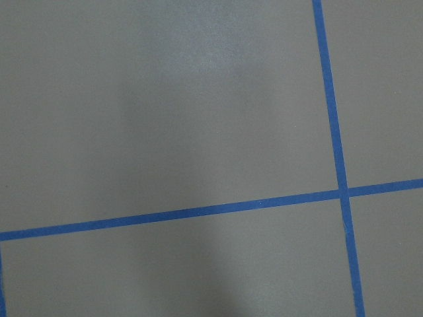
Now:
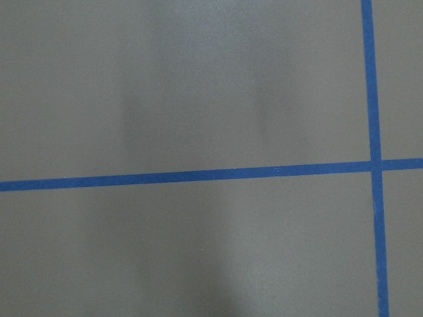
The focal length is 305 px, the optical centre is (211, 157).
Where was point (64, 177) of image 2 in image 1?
[79, 222]
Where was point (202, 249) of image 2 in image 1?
[201, 275]
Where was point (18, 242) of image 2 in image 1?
[42, 280]
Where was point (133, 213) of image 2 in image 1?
[140, 249]
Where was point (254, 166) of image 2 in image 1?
[240, 201]
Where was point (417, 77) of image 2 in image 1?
[371, 116]
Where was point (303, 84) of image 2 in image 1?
[275, 128]
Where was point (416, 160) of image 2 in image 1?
[378, 186]
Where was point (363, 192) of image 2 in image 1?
[334, 217]
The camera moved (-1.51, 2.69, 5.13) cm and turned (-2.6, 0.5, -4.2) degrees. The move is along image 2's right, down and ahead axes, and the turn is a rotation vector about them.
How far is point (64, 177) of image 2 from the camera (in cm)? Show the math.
Match in image 1: (79, 222)
Lens distortion: small
Corrected for the turn = (79, 222) rotated by (2.6, -0.5, 4.2) degrees = (73, 198)
Shift in y = 198 - 177 = 21 px
Pixels from centre = 198 - 157 = 41 px
Depth = (focal length · move down - pixels from centre · move ahead) / shift = (305 · 2.69 - 41 · 5.13) / 21 = (820.45 - 210.33) / 21 = 610.12 / 21 = 29.1 cm
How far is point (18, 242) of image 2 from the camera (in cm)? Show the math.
Match in image 1: (42, 280)
Lens distortion: small
Corrected for the turn = (42, 280) rotated by (2.6, -0.5, 4.2) degrees = (33, 252)
Shift in x = 33 - 18 = 15 px
Pixels from centre = 33 - 211 = -178 px
Depth = (focal length · move right - pixels from centre · move ahead) / shift = (305 · (-1.51) - (-178) · 5.13) / 15 = (-460.55 - (-913.14)) / 15 = 452.59 / 15 = 30.2 cm
